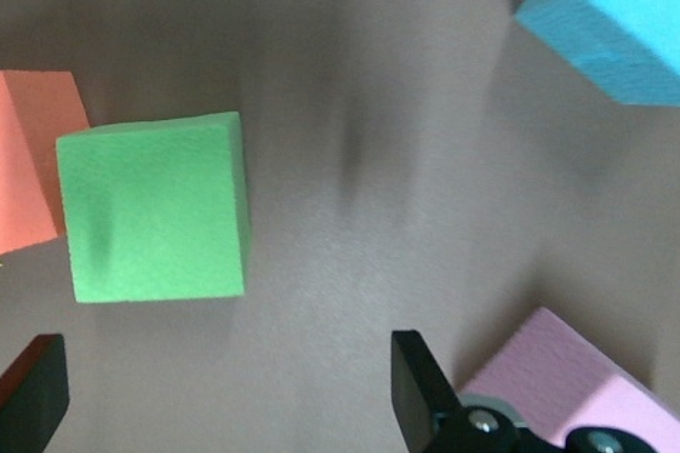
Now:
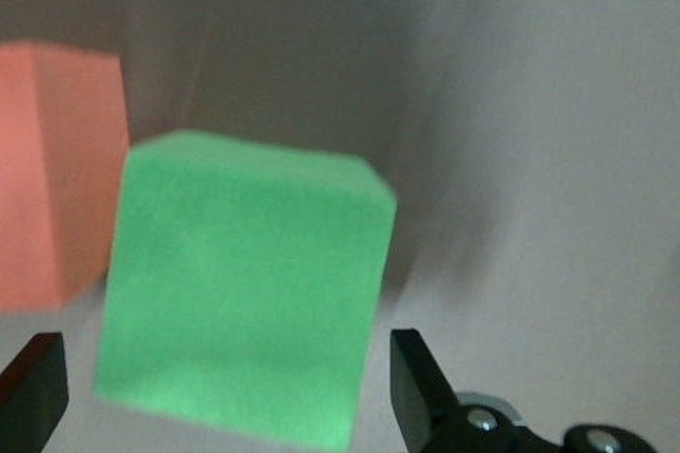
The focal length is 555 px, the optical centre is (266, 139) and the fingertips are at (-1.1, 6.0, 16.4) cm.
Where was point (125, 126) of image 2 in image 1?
[84, 115]
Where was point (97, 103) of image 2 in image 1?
[58, 101]
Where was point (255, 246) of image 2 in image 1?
[151, 175]
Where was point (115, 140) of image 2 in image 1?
[77, 126]
